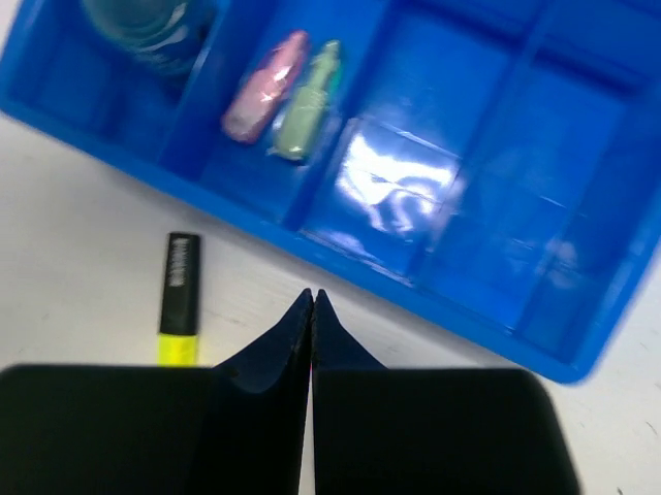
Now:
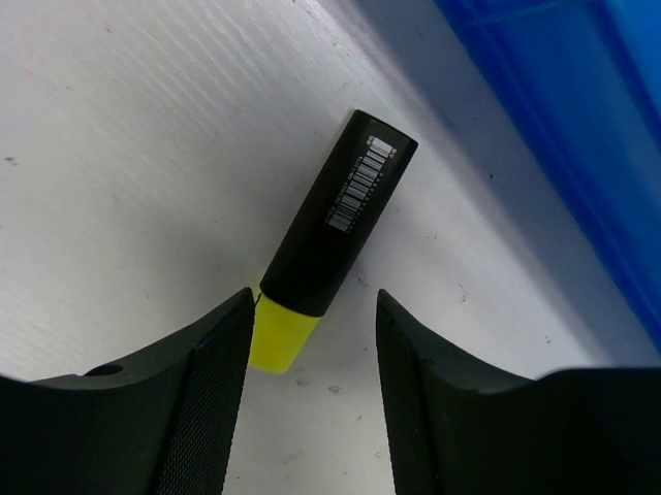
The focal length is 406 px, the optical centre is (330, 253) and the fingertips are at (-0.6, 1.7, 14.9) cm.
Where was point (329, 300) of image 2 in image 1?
[195, 325]
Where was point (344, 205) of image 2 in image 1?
[175, 273]
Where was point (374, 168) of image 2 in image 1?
[182, 251]
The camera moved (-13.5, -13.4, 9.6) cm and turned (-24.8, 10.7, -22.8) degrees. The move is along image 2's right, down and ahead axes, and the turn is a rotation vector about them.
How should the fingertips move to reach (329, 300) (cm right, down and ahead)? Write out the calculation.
Same point in image 1: (195, 325)
Lens distortion: small
Without the rotation = (195, 325) rotated by (24.8, -10.7, 22.8) degrees = (113, 64)
Disparity in y = 64 - 300 = -236 px
Pixels from centre = 64 - 253 = -189 px
Depth = (focal length * move down - pixels from centre * move ahead) / disparity = (406 * (-13.4) - (-189) * 9.6) / (-236) = (-5440.4 - (-1814.4)) / (-236) = -3626 / (-236) = 15.4 cm
Right of the camera = (x - centre x) * depth / focal length = (329 - 330) * 15.4 / 406 = 0.0 cm
Down from the camera = (y - centre y) * depth / focal length = (300 - 253) * 15.4 / 406 = 1.8 cm
From the fingertips = (right, down, depth) - fingertips = (0.0, 1.8, 15.4) - (-0.6, 1.7, 14.9) = (0.6, 0.1, 0.5) cm
Between the fingers? yes
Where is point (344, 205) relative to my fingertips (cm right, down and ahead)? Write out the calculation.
Same point in image 1: (175, 273)
Lens distortion: small
Without the rotation = (175, 273) rotated by (24.8, -10.7, 22.8) degrees = (101, -11)
Disparity in x = 101 - 344 = -243 px
Pixels from centre = 101 - 330 = -229 px
Depth = (focal length * move right - pixels from centre * move ahead) / disparity = (406 * (-13.5) - (-229) * 9.6) / (-243) = (-5481 - (-2198.4)) / (-243) = -3282.6 / (-243) = 13.5 cm
Right of the camera = (x - centre x) * depth / focal length = (344 - 330) * 13.5 / 406 = 0.5 cm
Down from the camera = (y - centre y) * depth / focal length = (205 - 253) * 13.5 / 406 = -1.6 cm
From the fingertips = (right, down, depth) - fingertips = (0.5, -1.6, 13.5) - (-0.6, 1.7, 14.9) = (1.1, -3.3, -1.4) cm
Between the fingers? no
